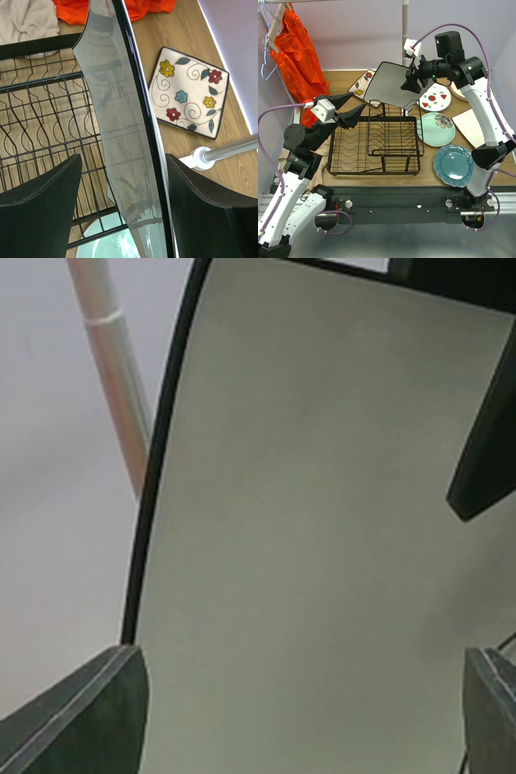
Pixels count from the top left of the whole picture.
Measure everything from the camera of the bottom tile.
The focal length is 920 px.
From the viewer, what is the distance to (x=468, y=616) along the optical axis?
1.268 feet

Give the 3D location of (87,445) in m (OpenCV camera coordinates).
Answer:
(-0.134, -0.055, 0.745)

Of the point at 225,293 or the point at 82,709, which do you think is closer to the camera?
the point at 82,709

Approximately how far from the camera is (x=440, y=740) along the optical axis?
0.396m

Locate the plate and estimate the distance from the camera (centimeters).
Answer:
(311, 593), 32.8 centimeters

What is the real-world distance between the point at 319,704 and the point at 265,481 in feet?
0.312

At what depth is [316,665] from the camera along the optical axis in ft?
1.107

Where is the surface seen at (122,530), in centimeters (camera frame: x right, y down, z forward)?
(-11.3, 1.2, 78.7)

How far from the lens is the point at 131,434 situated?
1.729 feet

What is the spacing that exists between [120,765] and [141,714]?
0.014 meters

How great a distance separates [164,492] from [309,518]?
0.061m

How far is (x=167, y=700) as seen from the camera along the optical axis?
0.296 metres

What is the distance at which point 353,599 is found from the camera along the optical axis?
342 millimetres

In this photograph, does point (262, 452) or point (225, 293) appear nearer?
point (225, 293)

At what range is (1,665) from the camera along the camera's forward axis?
752 millimetres

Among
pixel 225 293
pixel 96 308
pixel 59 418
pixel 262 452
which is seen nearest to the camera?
pixel 225 293

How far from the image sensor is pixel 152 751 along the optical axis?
0.972 feet

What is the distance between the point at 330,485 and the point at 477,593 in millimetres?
105
